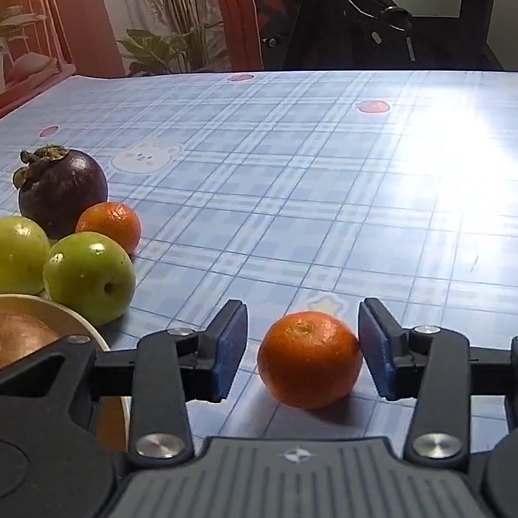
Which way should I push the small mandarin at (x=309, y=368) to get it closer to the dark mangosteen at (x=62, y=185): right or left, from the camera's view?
Left.
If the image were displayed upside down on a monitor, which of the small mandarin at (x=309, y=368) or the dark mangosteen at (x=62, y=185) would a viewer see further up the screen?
The small mandarin.
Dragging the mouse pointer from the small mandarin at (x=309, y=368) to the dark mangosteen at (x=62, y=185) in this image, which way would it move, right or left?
Left.
